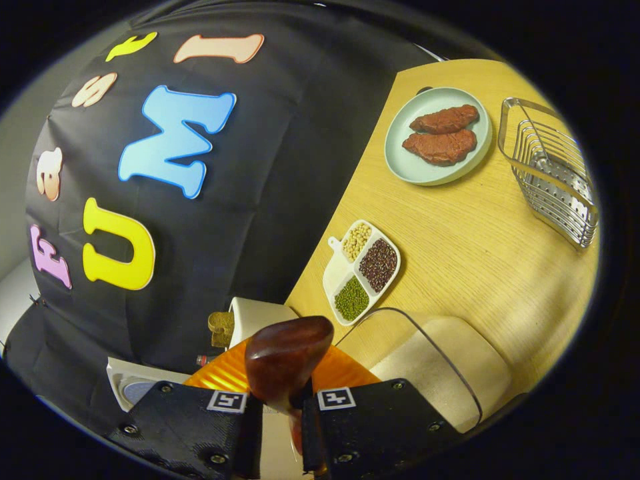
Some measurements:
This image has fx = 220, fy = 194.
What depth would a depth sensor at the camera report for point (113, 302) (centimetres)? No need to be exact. 50 cm
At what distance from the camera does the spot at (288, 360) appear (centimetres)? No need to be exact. 6 cm
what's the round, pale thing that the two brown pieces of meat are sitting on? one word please plate
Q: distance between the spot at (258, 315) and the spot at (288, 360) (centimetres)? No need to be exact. 35 cm
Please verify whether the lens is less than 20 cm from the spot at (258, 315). No
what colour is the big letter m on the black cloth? the big letter m is blue.
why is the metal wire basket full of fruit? it isn't, the basket looks empty
